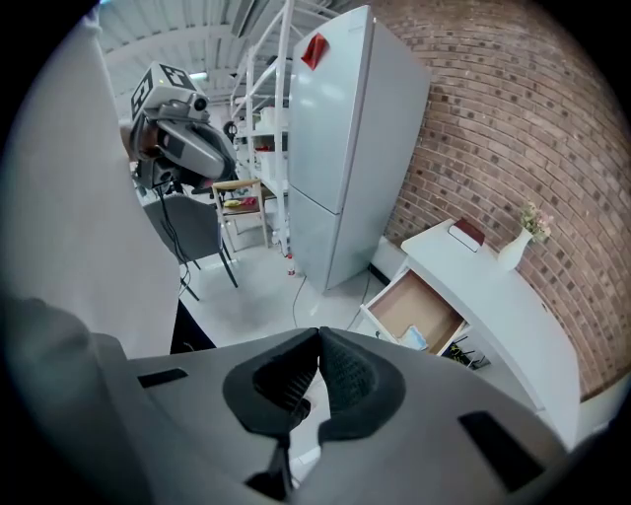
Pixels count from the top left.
**Question:** Point <210, 200> vs point <427, 300>: is the first one nearer the camera?
(a) No
(b) Yes
**Answer:** (a)

**Question:** Tell me the distance from the viewpoint to point <428, 169>.
(a) 74.8cm
(b) 340.2cm
(c) 159.5cm
(d) 35.1cm
**Answer:** (a)

**Question:** Where along the depth axis is point <216, 154>, counting from the camera?
(a) 12.4cm
(b) 23.9cm
**Answer:** (a)

**Question:** Taking depth into account, what's the distance between point <448, 251> and point <428, 169>?
(a) 100.5cm
(b) 62.9cm
(c) 39.4cm
**Answer:** (b)

**Question:** Tell me how far into the scene point <448, 251> sits, measured from the camera.
(a) 46.6cm
(b) 28.6cm
**Answer:** (a)

**Question:** Could you check which is nearer to the camera, point <256, 137> or point <421, 199>?
(a) point <421, 199>
(b) point <256, 137>
**Answer:** (a)

**Question:** Can you measure point <210, 200> to point <421, 199>?
(a) 124.9cm
(b) 273.7cm
**Answer:** (b)

